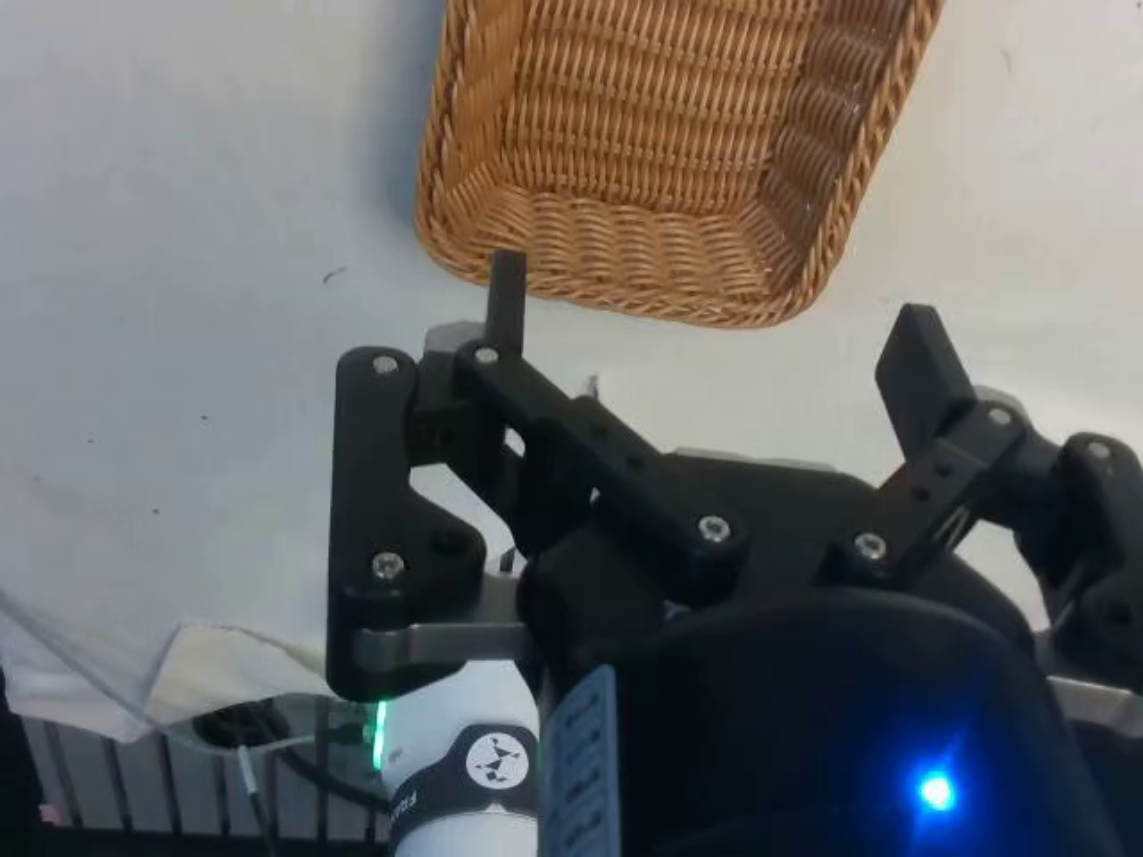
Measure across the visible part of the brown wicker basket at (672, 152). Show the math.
True size ≈ 19.3 cm
Edge pixels: (422, 163), (874, 163)
Apparent size = 874 - 422 = 452 px
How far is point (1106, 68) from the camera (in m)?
0.511
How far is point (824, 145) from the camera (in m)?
0.486
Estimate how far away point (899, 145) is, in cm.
53.4
